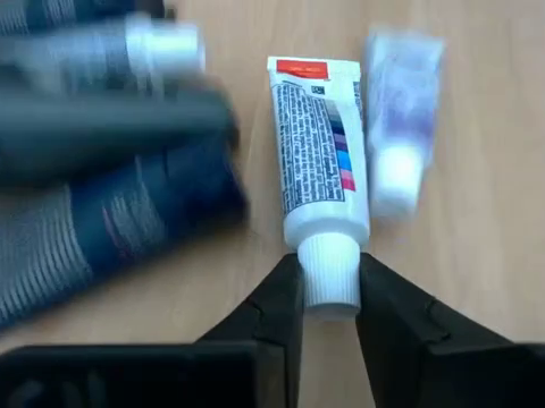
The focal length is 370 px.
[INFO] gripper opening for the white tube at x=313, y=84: 2.4 cm.
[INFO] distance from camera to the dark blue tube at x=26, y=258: 10.7 cm.
